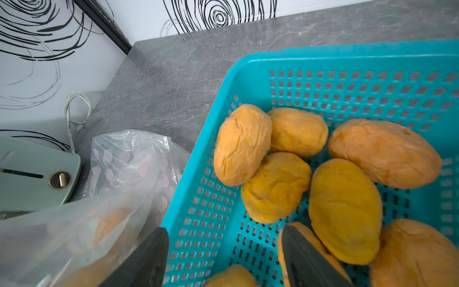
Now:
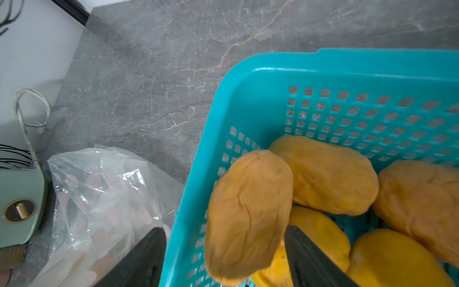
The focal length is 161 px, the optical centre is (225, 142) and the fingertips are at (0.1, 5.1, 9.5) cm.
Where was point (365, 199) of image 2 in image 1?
[317, 136]
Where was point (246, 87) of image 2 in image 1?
[243, 73]
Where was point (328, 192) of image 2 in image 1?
[294, 133]
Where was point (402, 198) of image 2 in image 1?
[342, 138]
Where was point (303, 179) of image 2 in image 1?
[279, 129]
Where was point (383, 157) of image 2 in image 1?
[336, 123]
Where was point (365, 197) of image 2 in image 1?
[317, 134]
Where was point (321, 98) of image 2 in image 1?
[289, 77]
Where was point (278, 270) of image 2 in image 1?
[262, 185]
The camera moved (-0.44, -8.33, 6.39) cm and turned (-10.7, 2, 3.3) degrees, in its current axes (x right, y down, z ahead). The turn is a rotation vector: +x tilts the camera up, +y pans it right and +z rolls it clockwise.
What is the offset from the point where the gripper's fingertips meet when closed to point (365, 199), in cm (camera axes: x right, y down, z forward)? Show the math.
Match in image 1: (317, 136)
Lens distortion: small
With the camera's turn undone = (317, 136) rotated by (10.7, -2, -3.3) degrees = (311, 101)
Disparity in y = 101 - 199 = -98 px
Pixels from centre = 101 - 142 = -41 px
Depth = (focal length · move down - pixels from centre · move ahead) / disparity = (161 · (-8.33) - (-41) · 6.39) / (-98) = (-1341.13 - (-261.99)) / (-98) = -1079.14 / (-98) = 11.0 cm
Right of the camera ≈ 9.7 cm
Down from the camera ≈ 3.7 cm
Offset = (right, down, depth) - fingertips = (9.7, 3.7, 11.0) - (0.1, 5.1, 9.5) = (9.6, -1.4, 1.5) cm
Between the fingers? no
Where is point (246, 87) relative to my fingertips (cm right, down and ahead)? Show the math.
Match in image 1: (243, 73)
Lens distortion: small
With the camera's turn undone = (243, 73) rotated by (10.7, -2, -3.3) degrees = (234, 33)
Disparity in y = 33 - 87 = -54 px
Pixels from centre = 33 - 142 = -109 px
Depth = (focal length · move down - pixels from centre · move ahead) / disparity = (161 · (-8.33) - (-109) · 6.39) / (-54) = (-1341.13 - (-696.51)) / (-54) = -644.62 / (-54) = 11.9 cm
Right of the camera ≈ 1.6 cm
Down from the camera ≈ -3.8 cm
Offset = (right, down, depth) - fingertips = (1.6, -3.8, 11.9) - (0.1, 5.1, 9.5) = (1.5, -8.9, 2.4) cm
Between the fingers? no
